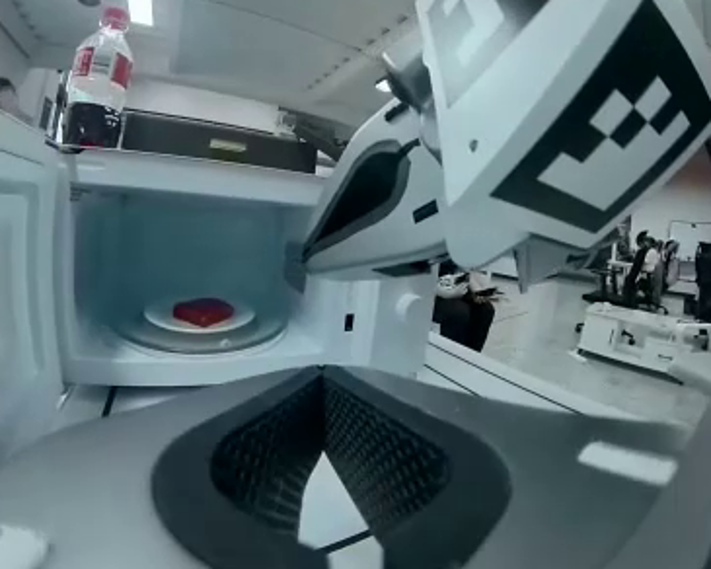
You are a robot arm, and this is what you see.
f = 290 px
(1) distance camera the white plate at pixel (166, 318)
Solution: 32.8 cm
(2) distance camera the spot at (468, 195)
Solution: 6.3 cm
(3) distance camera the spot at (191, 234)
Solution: 47.9 cm
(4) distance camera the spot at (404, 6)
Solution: 188.4 cm
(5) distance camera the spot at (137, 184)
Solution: 21.3 cm
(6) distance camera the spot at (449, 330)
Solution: 175.5 cm
